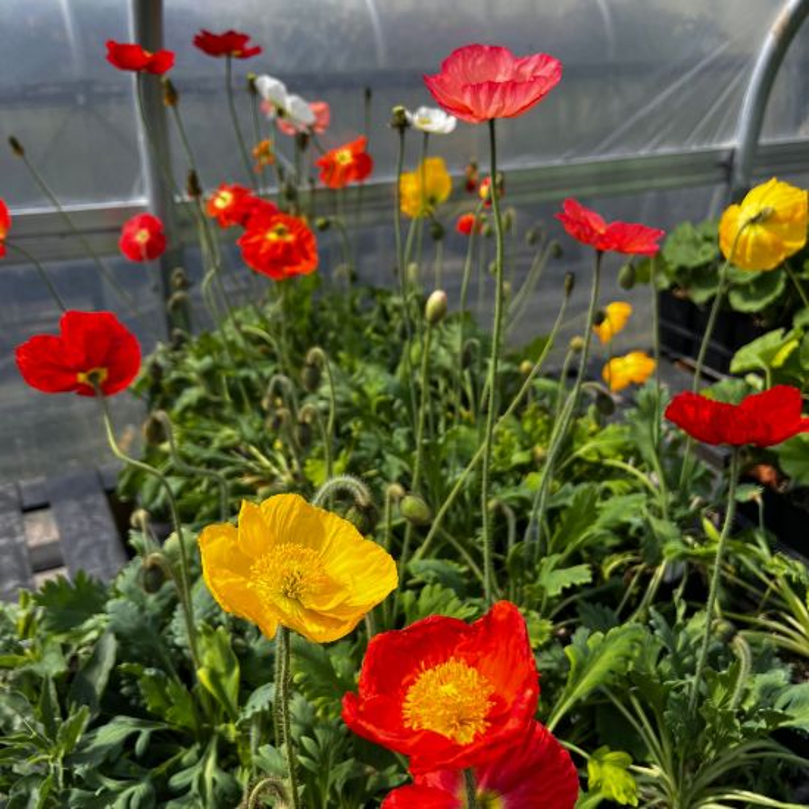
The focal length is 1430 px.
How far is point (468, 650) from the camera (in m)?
0.62
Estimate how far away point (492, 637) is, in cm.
61.4
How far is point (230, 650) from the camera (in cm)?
88.0
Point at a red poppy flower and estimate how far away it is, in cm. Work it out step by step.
Location: (447, 689)
Endpoints: (346, 722), (533, 661)
Size in pixels = sqrt((533 - 346)^2 + (722 - 661)^2) = 197 px
Real size: about 8.2 cm
Distance = focal length * real size / size in pixels = 1430 * 8.2 / 197 = 59.5 cm
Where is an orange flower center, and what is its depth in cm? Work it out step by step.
Location: (449, 702)
Endpoints: (402, 706), (492, 700)
Size in pixels = sqrt((492 - 402)^2 + (706 - 700)^2) = 90 px
Real size: about 3.7 cm
Distance = focal length * real size / size in pixels = 1430 * 3.7 / 90 = 58.8 cm
